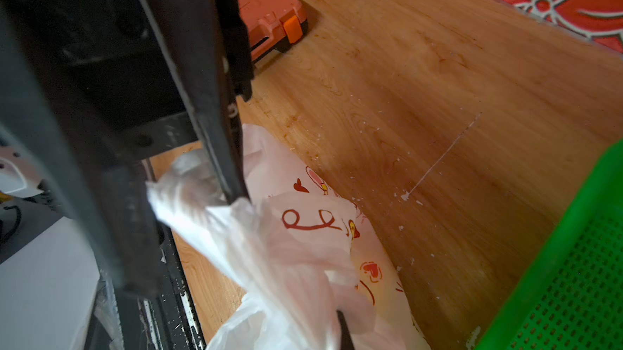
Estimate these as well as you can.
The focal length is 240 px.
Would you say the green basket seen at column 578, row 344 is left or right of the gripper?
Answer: Right.
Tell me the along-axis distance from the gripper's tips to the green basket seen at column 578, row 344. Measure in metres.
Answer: 0.090 metres.
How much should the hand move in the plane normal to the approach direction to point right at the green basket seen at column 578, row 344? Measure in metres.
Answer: 0.252 metres to the right, then 0.151 metres down.
